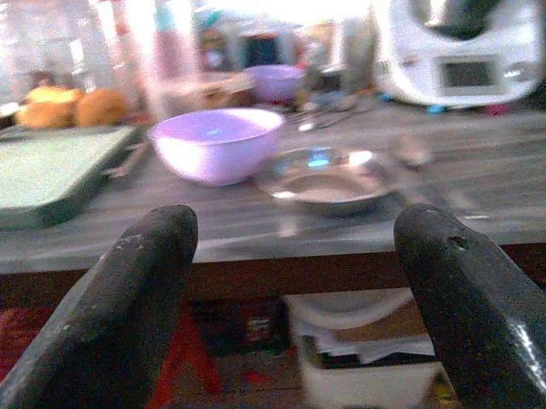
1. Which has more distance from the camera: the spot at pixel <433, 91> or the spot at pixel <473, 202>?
The spot at pixel <433, 91>
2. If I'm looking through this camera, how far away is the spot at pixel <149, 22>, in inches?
17.8 inches
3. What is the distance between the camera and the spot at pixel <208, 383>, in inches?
32.8 inches
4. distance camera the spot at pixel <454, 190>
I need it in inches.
14.2 inches
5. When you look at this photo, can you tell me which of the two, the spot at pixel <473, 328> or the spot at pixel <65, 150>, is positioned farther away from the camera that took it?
The spot at pixel <65, 150>
